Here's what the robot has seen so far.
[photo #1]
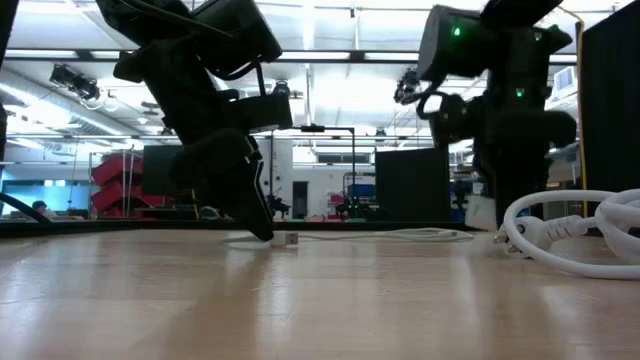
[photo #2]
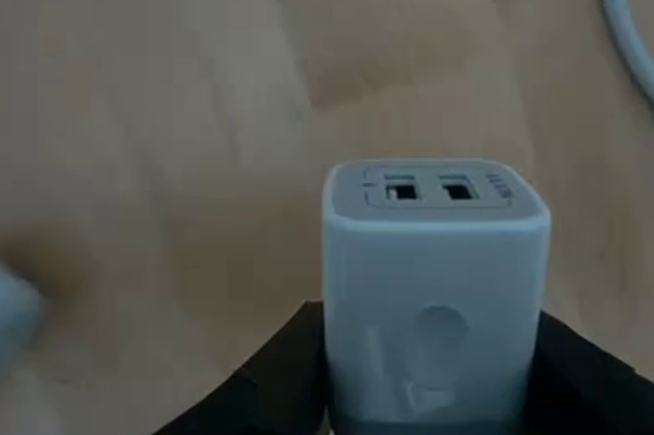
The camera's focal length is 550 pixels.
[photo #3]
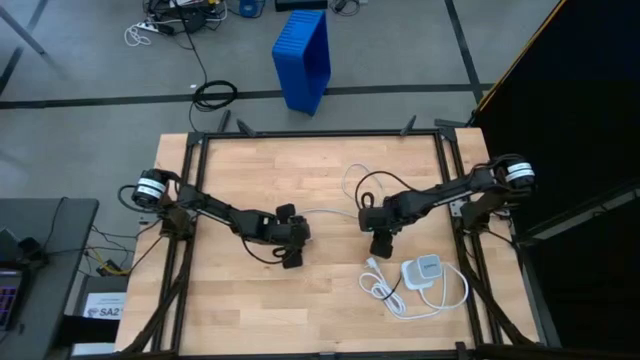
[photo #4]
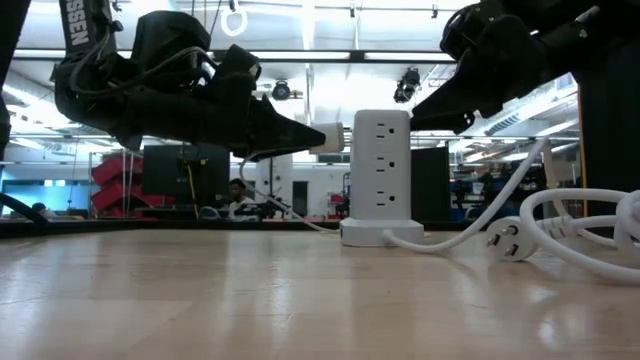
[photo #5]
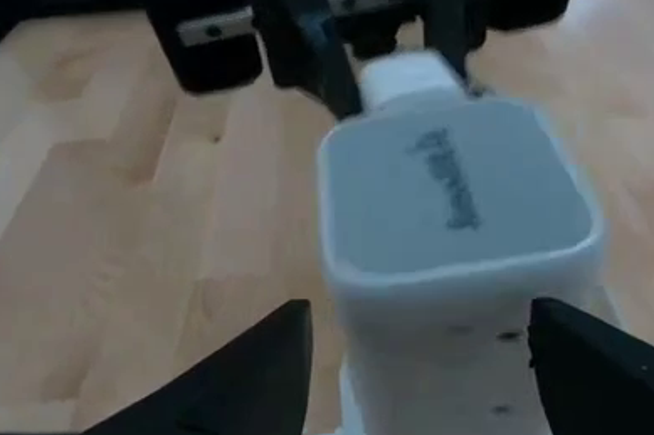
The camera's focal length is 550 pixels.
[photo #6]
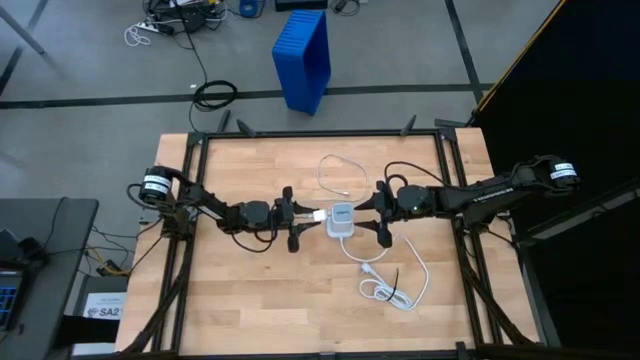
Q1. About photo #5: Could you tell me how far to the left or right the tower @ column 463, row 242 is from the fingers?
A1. 0.010 m to the right

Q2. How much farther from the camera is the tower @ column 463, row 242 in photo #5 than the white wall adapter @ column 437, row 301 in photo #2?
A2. 0.038 m

